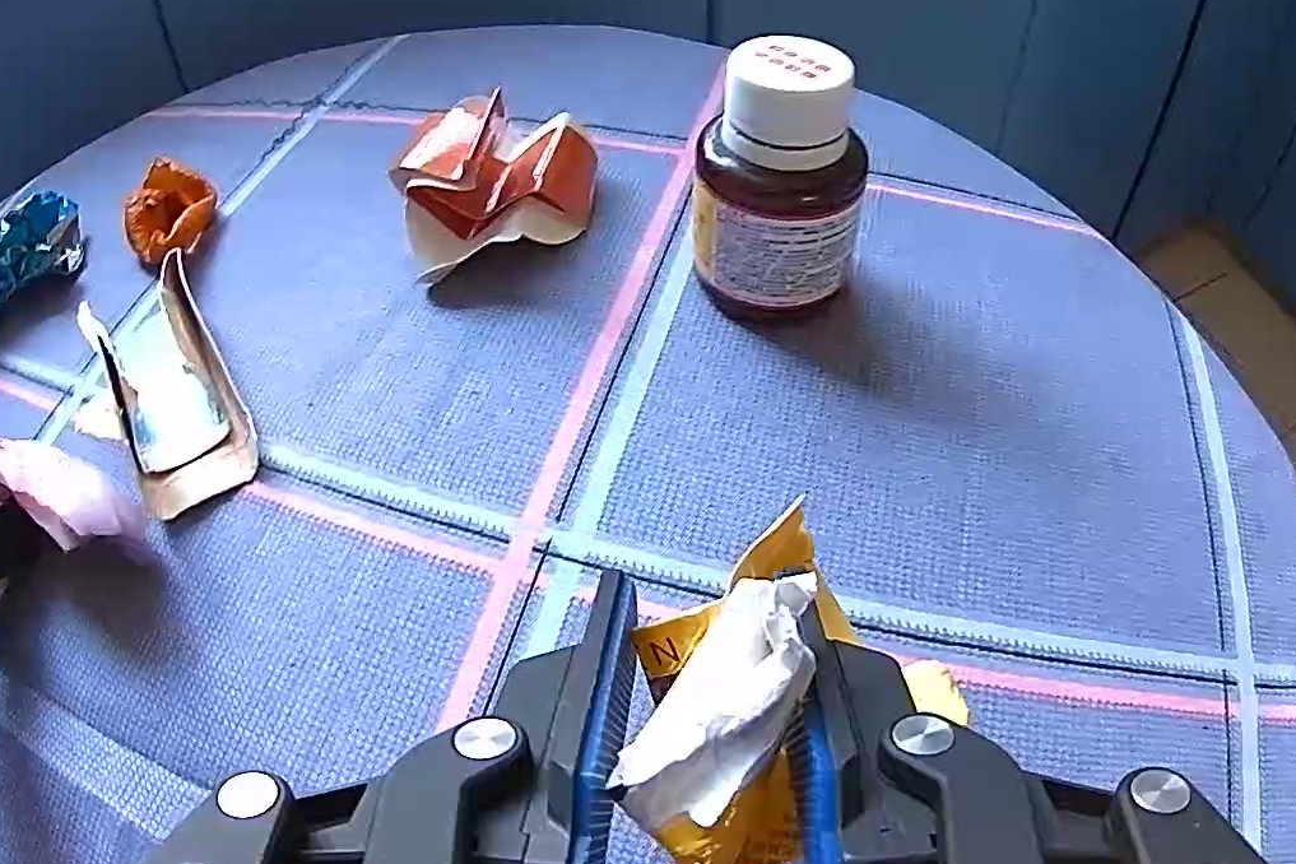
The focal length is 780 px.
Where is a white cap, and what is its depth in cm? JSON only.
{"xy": [783, 87], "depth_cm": 16.3}
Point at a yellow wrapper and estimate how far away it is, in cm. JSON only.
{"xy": [755, 834], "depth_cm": 8.7}
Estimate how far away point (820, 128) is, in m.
0.170
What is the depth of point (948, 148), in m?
0.270
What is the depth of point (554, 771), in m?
0.074
